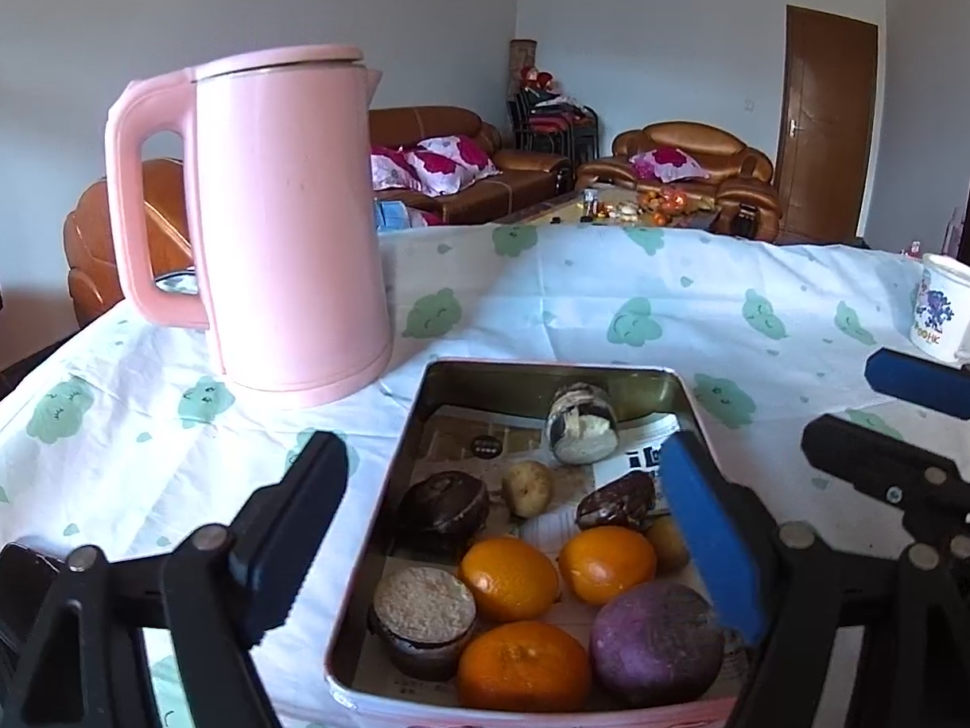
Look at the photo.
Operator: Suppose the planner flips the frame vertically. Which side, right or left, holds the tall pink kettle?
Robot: left
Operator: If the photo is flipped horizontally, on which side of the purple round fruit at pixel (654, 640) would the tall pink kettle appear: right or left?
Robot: right
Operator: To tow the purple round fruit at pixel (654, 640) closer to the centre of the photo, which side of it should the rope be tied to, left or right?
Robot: left
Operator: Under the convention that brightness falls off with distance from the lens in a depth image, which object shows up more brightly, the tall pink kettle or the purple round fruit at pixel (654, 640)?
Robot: the purple round fruit
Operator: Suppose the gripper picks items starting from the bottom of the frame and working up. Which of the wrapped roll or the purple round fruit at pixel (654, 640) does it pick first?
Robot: the purple round fruit
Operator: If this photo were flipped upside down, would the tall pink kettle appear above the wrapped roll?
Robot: no
